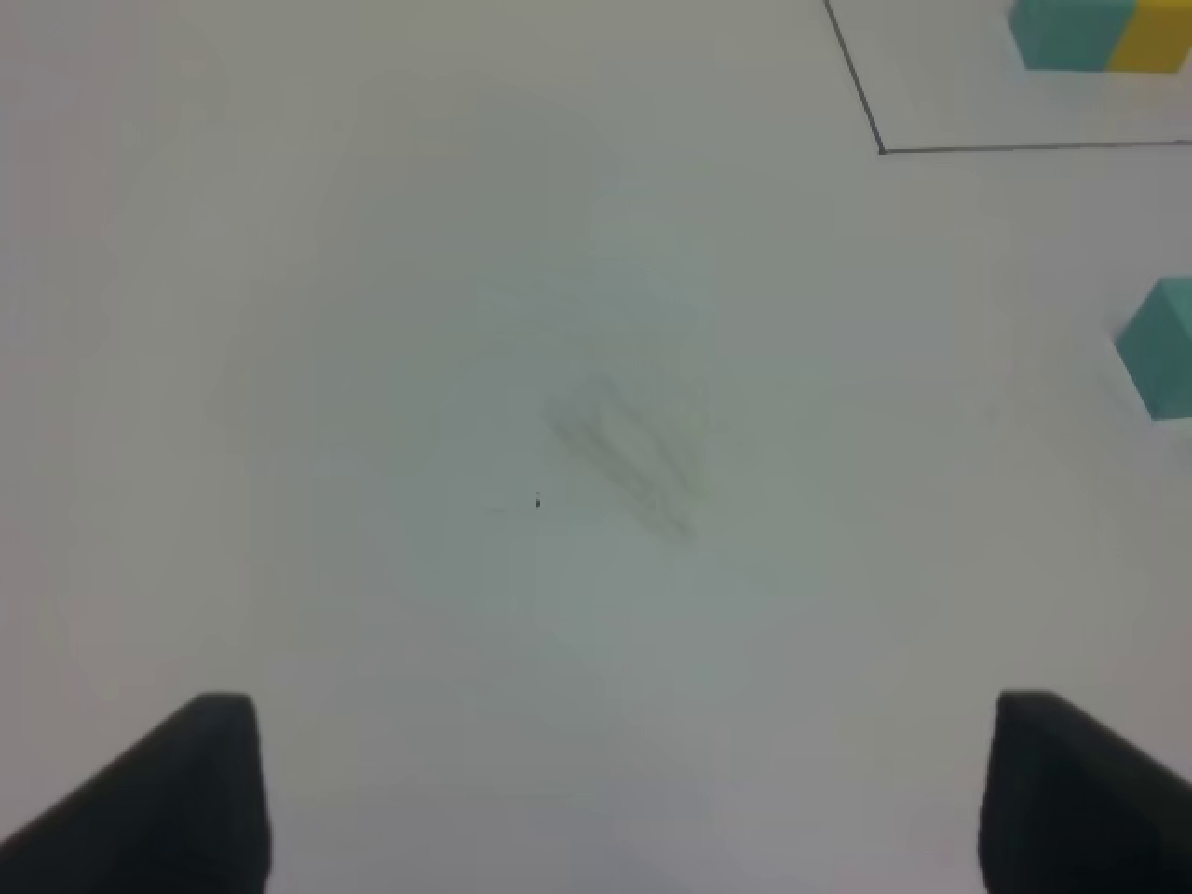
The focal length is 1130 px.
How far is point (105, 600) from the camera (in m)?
0.375
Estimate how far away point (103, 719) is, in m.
0.353
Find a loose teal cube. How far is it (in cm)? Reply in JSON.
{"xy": [1163, 347], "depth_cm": 43.6}
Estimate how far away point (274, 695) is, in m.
0.360
